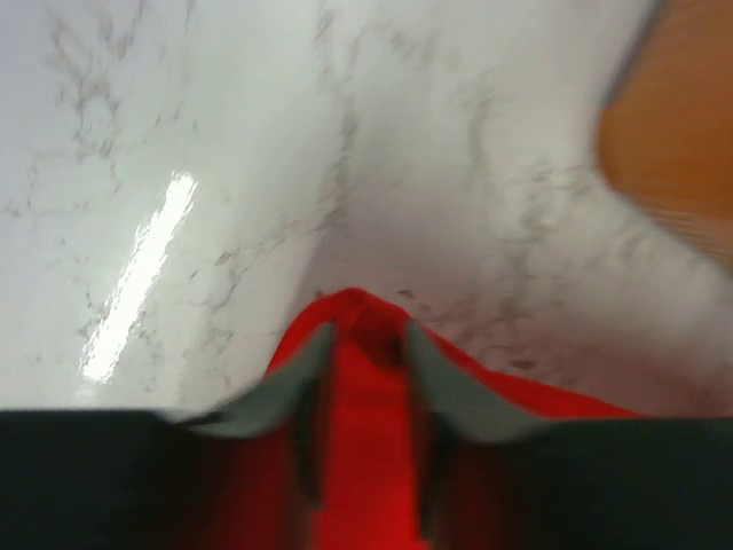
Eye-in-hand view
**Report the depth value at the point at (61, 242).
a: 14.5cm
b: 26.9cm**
b: 26.9cm

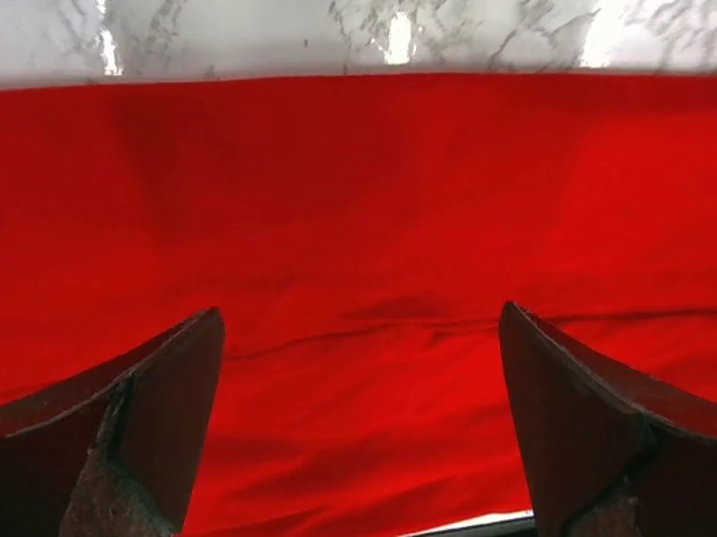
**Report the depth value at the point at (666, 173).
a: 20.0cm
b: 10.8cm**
a: 20.0cm

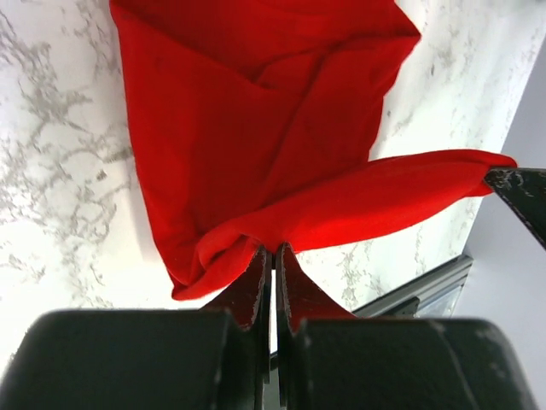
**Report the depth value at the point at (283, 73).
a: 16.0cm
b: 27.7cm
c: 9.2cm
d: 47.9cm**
b: 27.7cm

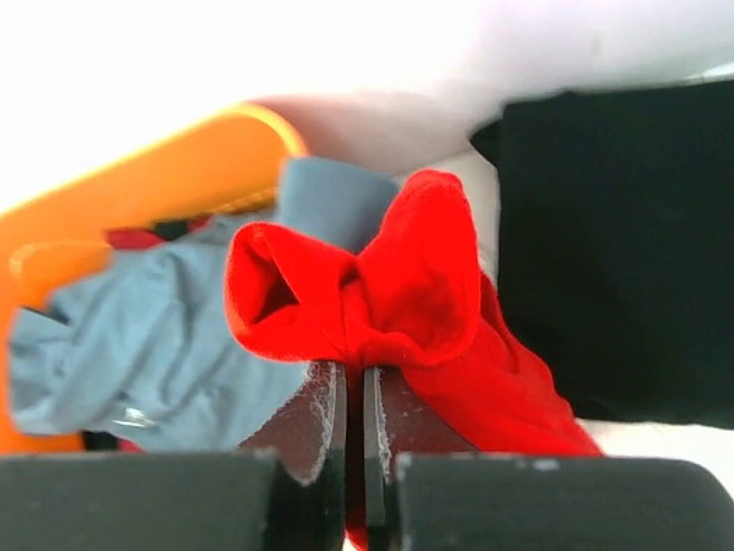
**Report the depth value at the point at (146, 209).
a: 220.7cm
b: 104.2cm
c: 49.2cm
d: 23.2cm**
c: 49.2cm

